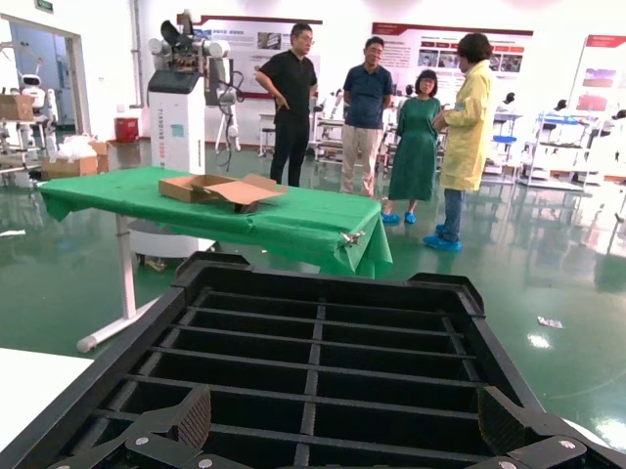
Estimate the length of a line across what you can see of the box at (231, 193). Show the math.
Actual span ≈ 43.0 cm
Edges: (161, 193), (284, 193)
Apparent span = 284 - 161 = 123 px
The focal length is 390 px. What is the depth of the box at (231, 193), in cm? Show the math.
Depth = focal length * actual span / apparent span = 390 * 43.0 / 123 = 136.3 cm
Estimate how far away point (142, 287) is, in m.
2.14
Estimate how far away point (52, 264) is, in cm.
238.8
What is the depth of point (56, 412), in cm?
23.6
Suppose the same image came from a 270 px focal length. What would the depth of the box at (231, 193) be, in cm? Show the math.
Depth = focal length * actual span / apparent span = 270 * 43.0 / 123 = 94.4 cm
